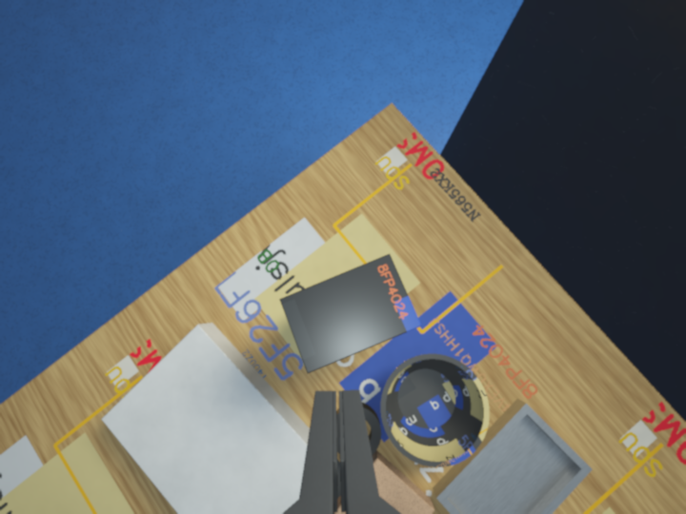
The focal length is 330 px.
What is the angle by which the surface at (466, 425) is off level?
Approx. 66°.
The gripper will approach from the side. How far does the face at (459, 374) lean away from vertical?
Approx. 22°.
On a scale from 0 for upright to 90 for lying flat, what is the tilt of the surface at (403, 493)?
Approx. 90°.
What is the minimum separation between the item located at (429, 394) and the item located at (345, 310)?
Approx. 3.6cm.
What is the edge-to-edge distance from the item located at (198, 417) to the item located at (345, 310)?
Approx. 7.2cm.
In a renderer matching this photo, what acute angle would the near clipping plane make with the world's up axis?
Approx. 81°.
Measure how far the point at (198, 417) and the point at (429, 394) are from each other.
Approx. 23.5cm.
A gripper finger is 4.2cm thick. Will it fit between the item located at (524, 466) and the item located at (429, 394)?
Nope.
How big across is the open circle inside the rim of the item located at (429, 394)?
Approx. 9.2cm.
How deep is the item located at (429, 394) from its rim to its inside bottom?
Approx. 3.7cm.
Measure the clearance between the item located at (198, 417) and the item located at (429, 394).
Approx. 6.2cm.
